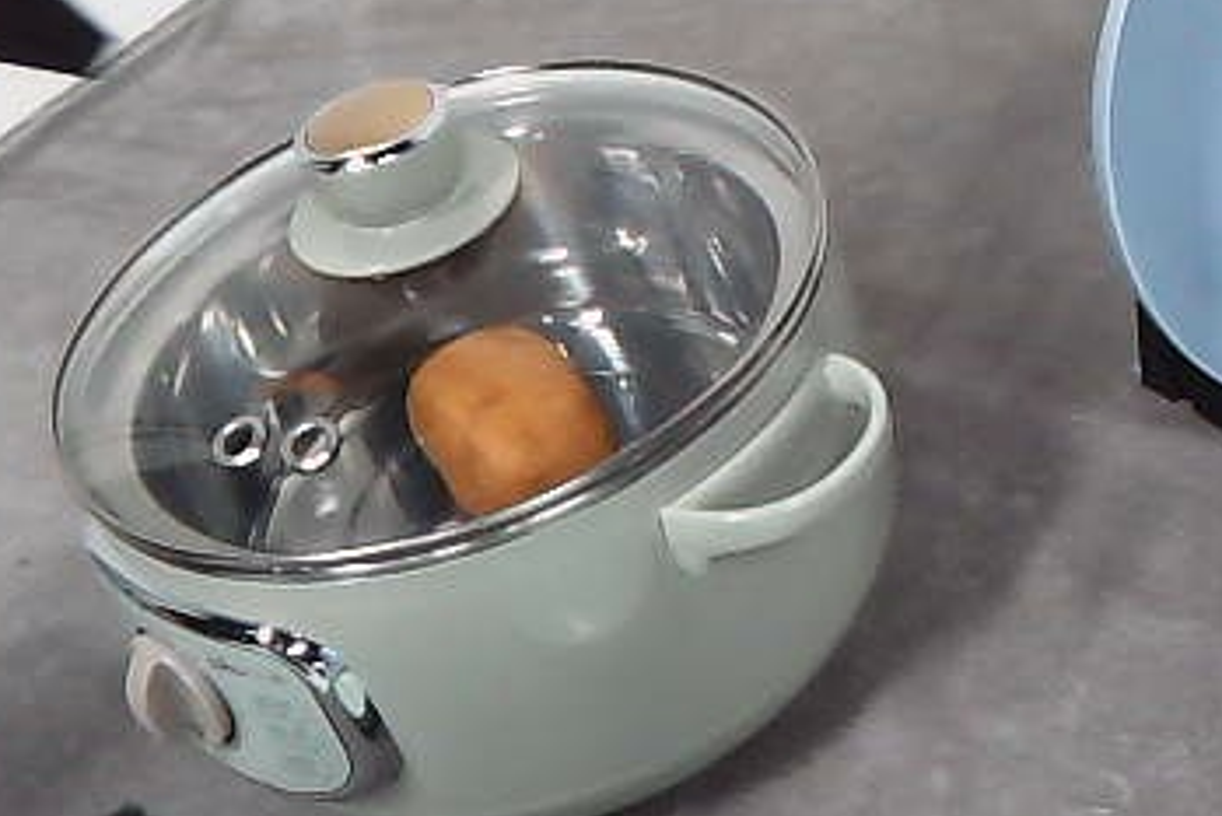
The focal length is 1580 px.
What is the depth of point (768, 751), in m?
0.496
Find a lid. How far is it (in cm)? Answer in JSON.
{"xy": [628, 215], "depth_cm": 54.7}
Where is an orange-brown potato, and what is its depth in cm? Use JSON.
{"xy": [505, 418], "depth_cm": 48.9}
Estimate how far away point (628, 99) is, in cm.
53.7
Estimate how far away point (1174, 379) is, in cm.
56.0
